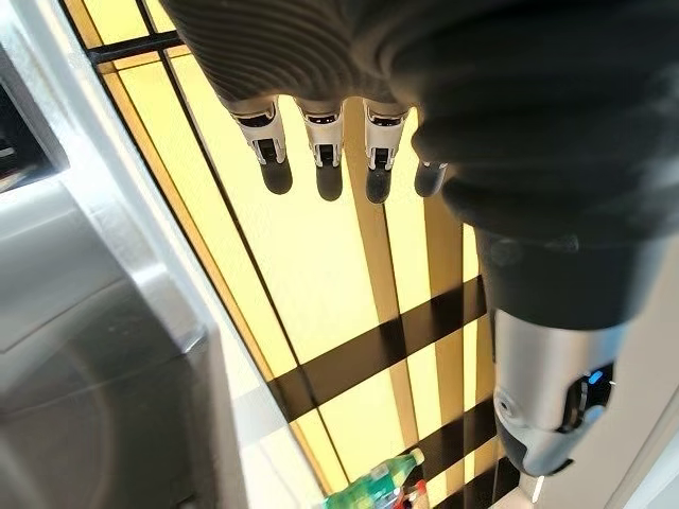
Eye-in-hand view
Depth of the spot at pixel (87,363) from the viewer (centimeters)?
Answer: 35.8
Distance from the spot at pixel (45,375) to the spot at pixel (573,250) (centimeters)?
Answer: 47.2
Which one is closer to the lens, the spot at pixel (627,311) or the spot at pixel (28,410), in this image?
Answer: spot at pixel (627,311)
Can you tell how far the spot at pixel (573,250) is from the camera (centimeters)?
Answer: 6.0
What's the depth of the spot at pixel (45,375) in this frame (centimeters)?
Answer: 34.8
